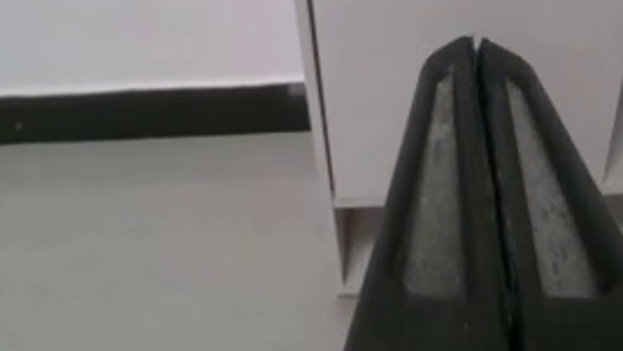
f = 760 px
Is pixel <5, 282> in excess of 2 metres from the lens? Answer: No
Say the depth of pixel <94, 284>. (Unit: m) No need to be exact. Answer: 0.72 metres
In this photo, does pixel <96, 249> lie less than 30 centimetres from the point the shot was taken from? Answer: No
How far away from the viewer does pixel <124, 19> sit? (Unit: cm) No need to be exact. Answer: 74 centimetres
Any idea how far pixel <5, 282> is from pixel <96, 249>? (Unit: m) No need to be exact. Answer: 0.08 metres
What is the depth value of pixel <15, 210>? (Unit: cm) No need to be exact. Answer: 78 centimetres
